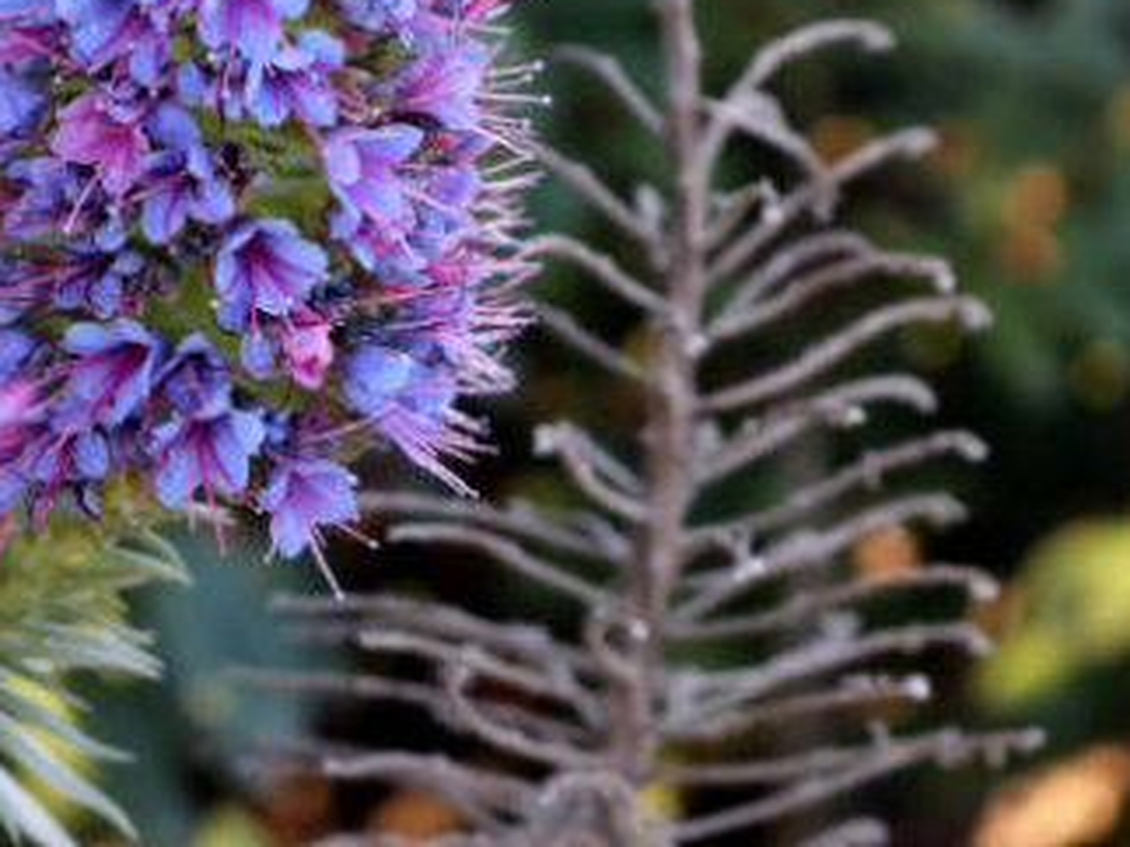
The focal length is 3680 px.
Give your best guess for how wide the bare branch at (844, 348) is. I need it in centimetres.
0.4 centimeters

Report the longest visible dimension of the bare branch at (844, 348).
[a] 9.5 centimeters
[b] 4.5 centimeters
[c] 6.6 centimeters
b

What's the distance from my viewpoint to the bare branch at (844, 348)?
[a] 228.2 centimeters
[b] 56.9 centimeters
[c] 114.0 centimeters
b

